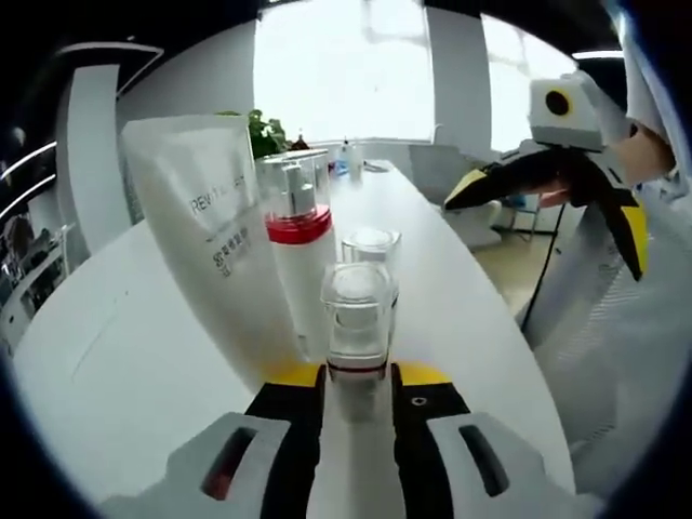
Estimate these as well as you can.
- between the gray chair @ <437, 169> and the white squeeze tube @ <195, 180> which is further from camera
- the gray chair
